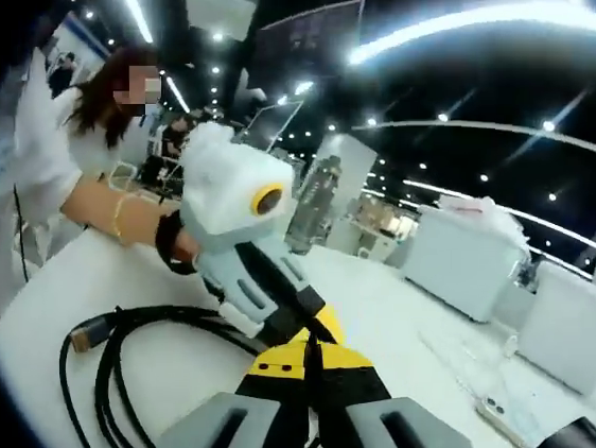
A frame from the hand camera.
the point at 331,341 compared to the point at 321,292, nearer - the point at 331,341
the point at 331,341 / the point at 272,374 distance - 9.8 cm
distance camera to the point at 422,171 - 472.6 cm
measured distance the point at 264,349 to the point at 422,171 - 564.1 cm
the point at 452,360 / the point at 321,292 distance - 24.3 cm
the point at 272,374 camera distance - 7.0 cm
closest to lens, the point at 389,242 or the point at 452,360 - the point at 452,360
